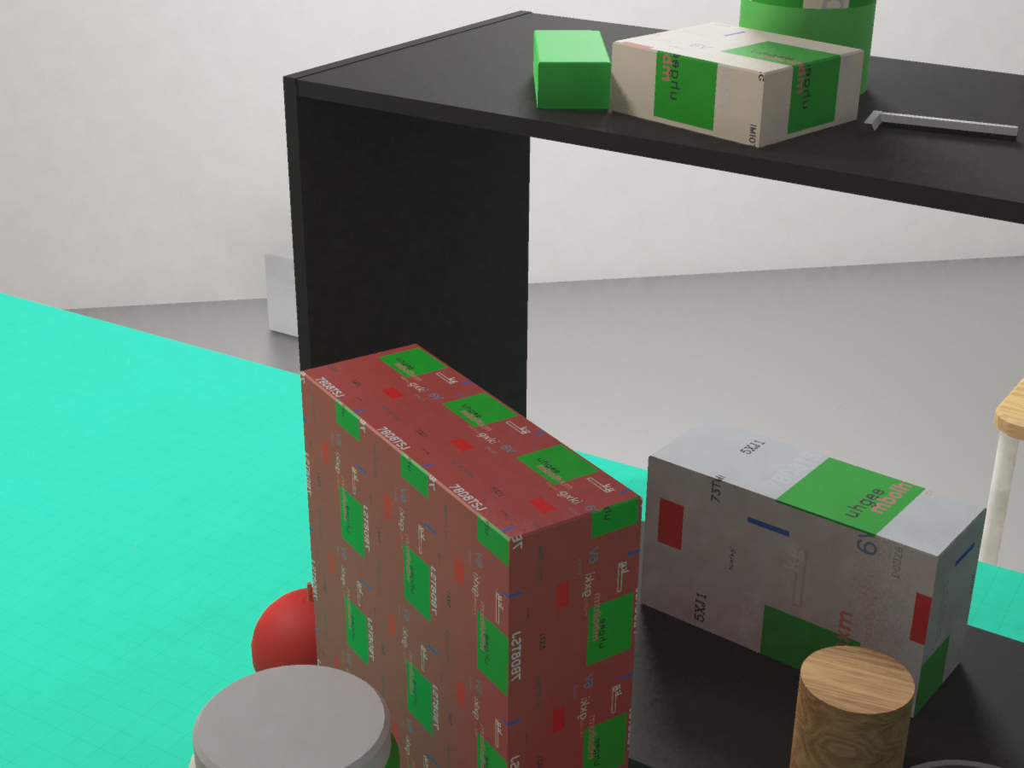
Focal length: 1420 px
How much distance separates the camera from the spot at pixel (355, 160) (centimetres)? No need to be exact. Digits only.
71

farther from camera: the block located at (571, 70) than the spot at pixel (145, 16)? Reply YES or NO.
NO

farther from camera: the hex key located at (938, 126) or the spot at pixel (729, 520)?
spot at pixel (729, 520)

Between the box located at (736, 83) and the spot at pixel (928, 576), how much farther out is the latter (centimetres)? No need to be exact. Digits only.
14

Estimate the camera's range to the spot at pixel (246, 752). Answer in centimetres. No need to be exact. Digits only.
51

For this image, determine the depth of the spot at pixel (596, 615). Answer in centimetres. No need to be exact. Digits only.
53

